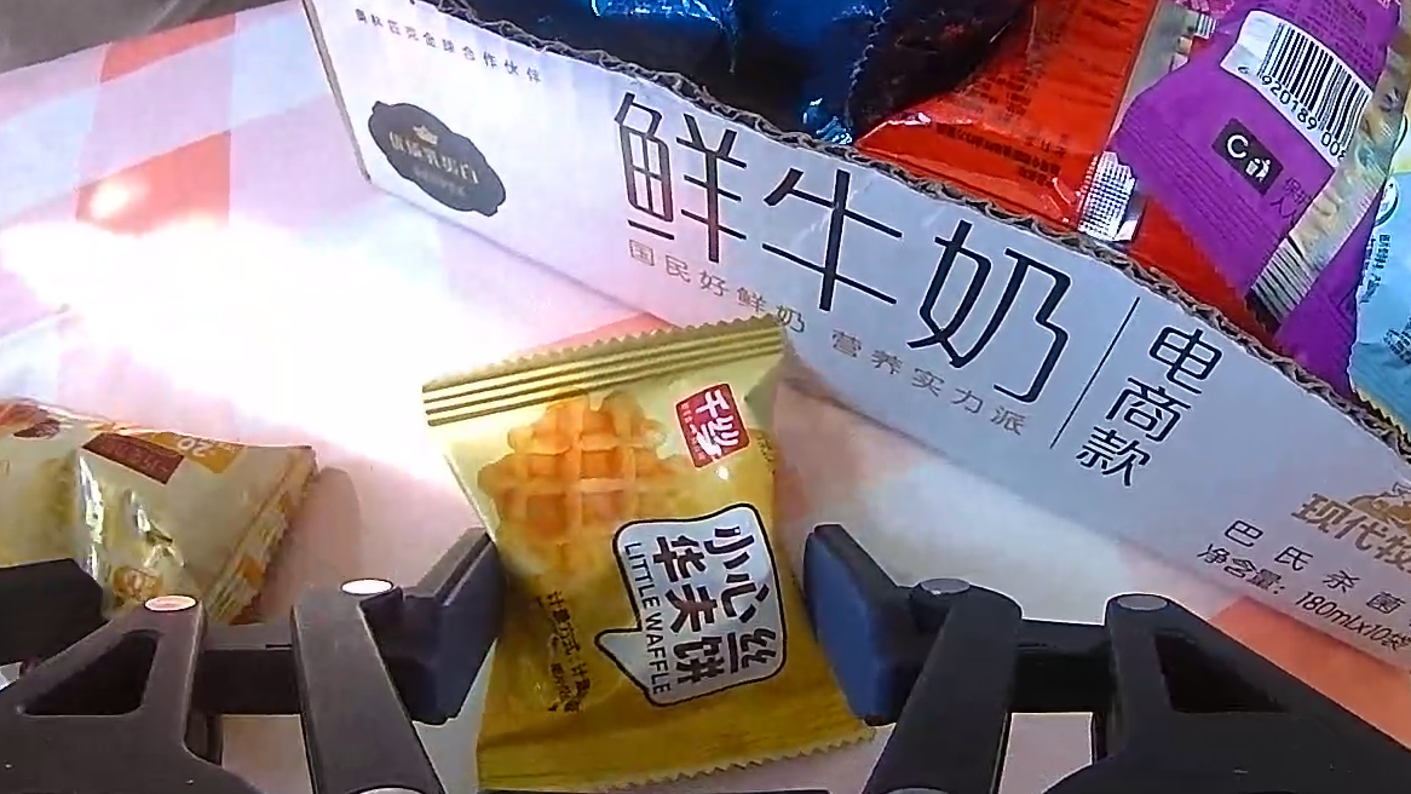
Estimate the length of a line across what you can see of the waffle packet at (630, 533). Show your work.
Physical span ≈ 6.8 cm
Edge pixels: (595, 346), (677, 775)
Span in pixels = √((677 − 595)² + (775 − 346)²) = 437 px
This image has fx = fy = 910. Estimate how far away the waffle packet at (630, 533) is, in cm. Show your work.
Distance from the camera = focal length × physical span / span in pixels = 910 × 6.8 / 437 = 14.2 cm
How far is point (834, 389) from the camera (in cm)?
17.7
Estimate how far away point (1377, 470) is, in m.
0.11
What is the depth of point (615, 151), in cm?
15.9
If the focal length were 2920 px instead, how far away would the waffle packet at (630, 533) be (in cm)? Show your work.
Distance from the camera = focal length × physical span / span in pixels = 2920 × 6.8 / 437 = 45.4 cm
